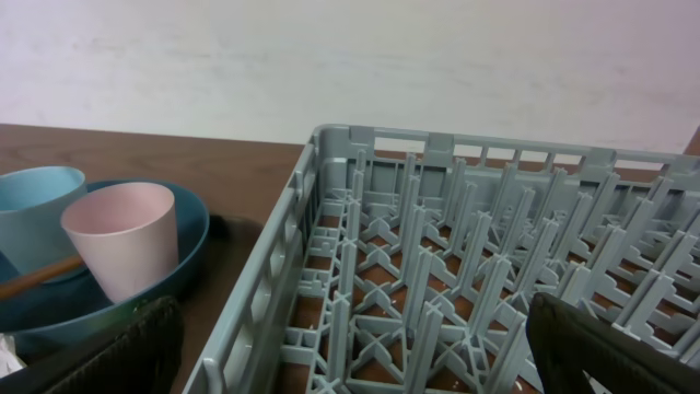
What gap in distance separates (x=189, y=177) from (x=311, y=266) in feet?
0.835

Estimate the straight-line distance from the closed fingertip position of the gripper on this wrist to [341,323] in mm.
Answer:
131

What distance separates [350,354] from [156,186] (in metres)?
0.203

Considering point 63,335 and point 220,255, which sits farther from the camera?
point 220,255

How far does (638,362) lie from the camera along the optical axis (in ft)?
0.198

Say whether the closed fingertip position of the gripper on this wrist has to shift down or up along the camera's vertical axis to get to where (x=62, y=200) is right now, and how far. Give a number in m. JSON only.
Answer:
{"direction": "up", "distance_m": 0.031}

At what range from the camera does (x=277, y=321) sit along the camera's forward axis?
0.246 m

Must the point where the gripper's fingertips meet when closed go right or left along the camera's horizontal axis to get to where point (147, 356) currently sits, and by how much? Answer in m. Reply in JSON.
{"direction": "left", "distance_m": 0.046}

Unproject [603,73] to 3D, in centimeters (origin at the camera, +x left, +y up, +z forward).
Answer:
(-38.3, 18.2, 52.5)

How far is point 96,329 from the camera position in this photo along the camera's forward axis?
9.04 inches

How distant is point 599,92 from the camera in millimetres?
539

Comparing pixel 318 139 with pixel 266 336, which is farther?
pixel 318 139

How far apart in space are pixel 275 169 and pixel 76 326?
339mm

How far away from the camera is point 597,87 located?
53.5 centimetres

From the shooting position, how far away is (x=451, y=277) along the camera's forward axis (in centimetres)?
33.0

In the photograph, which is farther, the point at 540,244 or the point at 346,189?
the point at 346,189

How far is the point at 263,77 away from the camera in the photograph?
22.05 inches

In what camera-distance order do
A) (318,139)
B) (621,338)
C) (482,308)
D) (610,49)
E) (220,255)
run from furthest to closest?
(610,49) > (318,139) > (220,255) > (482,308) > (621,338)

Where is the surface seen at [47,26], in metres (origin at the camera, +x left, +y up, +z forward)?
(0.461, 0.260, 0.542)

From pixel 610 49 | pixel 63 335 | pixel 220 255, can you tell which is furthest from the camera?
pixel 610 49

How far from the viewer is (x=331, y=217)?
0.413m

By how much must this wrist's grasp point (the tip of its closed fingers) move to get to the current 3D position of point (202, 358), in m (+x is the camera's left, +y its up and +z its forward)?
(0.063, -0.036, 0.059)

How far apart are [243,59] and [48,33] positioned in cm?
30.6

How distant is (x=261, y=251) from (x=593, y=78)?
0.566m

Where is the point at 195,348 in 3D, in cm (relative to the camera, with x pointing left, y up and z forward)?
(11.4, -11.5, 26.5)

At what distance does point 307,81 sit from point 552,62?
0.369 meters

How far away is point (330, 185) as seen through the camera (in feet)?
1.381
